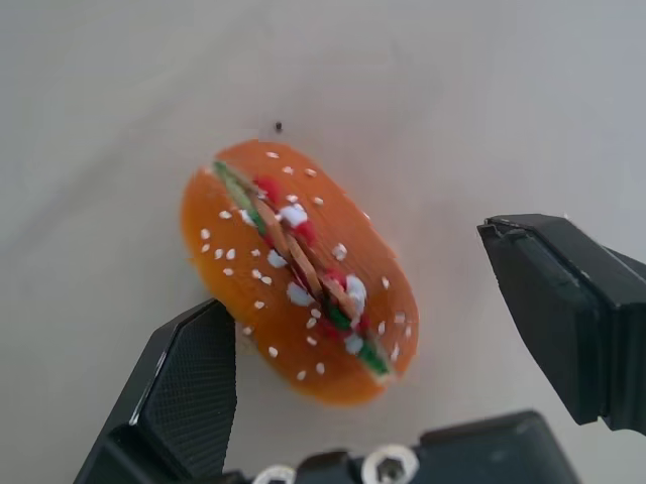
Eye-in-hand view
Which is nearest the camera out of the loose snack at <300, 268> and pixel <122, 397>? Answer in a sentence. Weighing the loose snack at <300, 268> against pixel <122, 397> for camera distance, the nearer is pixel <122, 397>.
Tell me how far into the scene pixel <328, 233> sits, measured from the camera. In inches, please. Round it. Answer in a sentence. Pixel <328, 233> lies at roughly 4 inches from the camera.
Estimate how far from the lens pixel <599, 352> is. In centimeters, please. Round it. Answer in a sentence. The estimated depth of pixel <599, 352> from the camera is 6 centimeters.
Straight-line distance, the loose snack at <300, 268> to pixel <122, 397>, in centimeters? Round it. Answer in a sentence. In the real scene, the loose snack at <300, 268> and pixel <122, 397> are separated by 5 centimeters, point to point.
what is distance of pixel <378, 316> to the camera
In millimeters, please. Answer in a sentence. Measured from the camera, pixel <378, 316> is 104 millimeters away.
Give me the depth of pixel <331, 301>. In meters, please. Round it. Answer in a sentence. From the viewpoint of this photo, pixel <331, 301> is 0.10 meters away.
